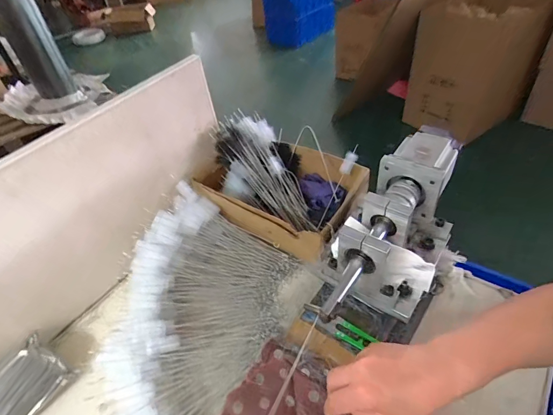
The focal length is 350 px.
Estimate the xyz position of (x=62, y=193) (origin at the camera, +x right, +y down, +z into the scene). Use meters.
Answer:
(-0.294, -0.020, 0.481)

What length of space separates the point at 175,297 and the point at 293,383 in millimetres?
224

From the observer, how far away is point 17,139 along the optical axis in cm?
230.2

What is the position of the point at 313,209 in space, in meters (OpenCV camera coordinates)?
(0.069, 0.003, 0.650)

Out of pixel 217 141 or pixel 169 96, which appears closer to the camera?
pixel 169 96

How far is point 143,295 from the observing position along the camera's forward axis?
0.52 metres

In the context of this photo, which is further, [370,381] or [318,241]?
[318,241]

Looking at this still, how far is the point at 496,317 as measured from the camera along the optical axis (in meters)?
0.36

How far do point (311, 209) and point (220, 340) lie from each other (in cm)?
27.8

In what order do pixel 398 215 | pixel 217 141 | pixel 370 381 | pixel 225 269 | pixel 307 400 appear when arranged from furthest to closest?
1. pixel 217 141
2. pixel 225 269
3. pixel 398 215
4. pixel 307 400
5. pixel 370 381

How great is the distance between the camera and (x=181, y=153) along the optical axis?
2.064 feet

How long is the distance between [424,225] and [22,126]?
2703 millimetres

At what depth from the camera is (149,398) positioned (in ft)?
1.36

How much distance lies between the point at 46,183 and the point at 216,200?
0.26 m

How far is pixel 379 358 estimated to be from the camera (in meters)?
0.33

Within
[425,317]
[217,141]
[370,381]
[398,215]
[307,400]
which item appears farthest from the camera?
[217,141]

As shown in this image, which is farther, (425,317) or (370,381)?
(425,317)

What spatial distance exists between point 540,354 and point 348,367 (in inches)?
7.13

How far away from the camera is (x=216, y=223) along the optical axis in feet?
1.98

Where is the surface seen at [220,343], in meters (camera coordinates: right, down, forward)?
(-0.078, 0.191, 0.490)

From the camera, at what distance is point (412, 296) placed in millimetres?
456

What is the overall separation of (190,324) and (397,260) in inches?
11.97

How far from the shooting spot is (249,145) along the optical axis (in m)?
0.67
